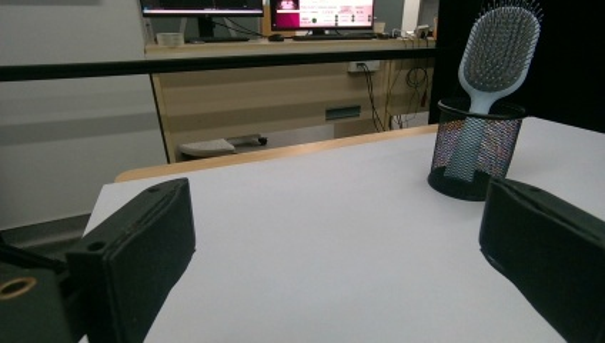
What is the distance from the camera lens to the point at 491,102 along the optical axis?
1.160 feet

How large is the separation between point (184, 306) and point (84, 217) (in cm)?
141.0

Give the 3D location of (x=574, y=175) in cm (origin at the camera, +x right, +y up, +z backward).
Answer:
(35.3, -0.4, -39.9)

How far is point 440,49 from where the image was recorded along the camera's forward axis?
4.383ft

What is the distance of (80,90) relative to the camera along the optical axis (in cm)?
115.4

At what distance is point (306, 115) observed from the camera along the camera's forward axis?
5.256 ft

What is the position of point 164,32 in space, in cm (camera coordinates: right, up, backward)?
(-83.5, 84.2, -186.0)

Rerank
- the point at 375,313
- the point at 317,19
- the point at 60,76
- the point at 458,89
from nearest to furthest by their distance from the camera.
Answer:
the point at 375,313 < the point at 60,76 < the point at 458,89 < the point at 317,19

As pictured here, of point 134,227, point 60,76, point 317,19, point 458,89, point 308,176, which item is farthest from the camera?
point 317,19

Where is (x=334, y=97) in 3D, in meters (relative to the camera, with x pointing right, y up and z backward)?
(0.164, 0.384, -1.615)

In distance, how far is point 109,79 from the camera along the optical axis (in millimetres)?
1178

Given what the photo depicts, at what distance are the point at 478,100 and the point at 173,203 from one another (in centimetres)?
37.6

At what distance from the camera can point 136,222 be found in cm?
6.8

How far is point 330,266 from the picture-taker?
25.1 centimetres

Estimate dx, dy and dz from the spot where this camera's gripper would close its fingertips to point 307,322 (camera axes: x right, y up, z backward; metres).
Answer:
(-0.007, -0.091, -0.089)

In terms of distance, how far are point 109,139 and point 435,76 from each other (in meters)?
1.440

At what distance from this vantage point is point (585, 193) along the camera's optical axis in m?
0.355

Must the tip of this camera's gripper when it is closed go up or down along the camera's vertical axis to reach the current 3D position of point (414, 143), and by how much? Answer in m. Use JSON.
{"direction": "up", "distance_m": 0.054}

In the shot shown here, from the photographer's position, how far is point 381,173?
41.3cm

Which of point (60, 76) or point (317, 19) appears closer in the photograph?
point (60, 76)

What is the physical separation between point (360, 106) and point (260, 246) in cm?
150.8

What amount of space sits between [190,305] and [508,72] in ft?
1.279

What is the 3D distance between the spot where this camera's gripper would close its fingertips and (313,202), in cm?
23.5

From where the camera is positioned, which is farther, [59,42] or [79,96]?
[79,96]

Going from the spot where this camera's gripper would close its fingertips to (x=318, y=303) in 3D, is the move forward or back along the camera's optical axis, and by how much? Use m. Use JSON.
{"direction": "forward", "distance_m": 0.104}

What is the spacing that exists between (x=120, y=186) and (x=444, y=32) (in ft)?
4.586

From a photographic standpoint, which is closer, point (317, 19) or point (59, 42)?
point (59, 42)
